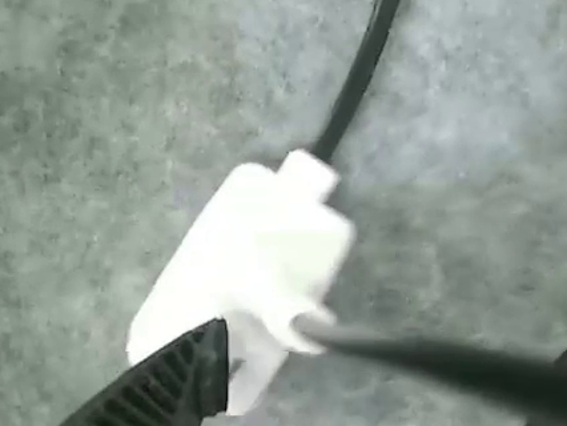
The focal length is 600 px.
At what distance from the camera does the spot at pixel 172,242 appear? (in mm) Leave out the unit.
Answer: 142
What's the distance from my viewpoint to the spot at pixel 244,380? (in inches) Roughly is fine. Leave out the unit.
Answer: 5
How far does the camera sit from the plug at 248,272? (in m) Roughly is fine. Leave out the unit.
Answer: 0.13
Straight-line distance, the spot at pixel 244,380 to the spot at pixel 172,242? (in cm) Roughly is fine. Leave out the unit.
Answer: 4
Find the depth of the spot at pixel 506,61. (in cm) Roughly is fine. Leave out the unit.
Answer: 14
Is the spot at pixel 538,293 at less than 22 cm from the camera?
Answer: yes
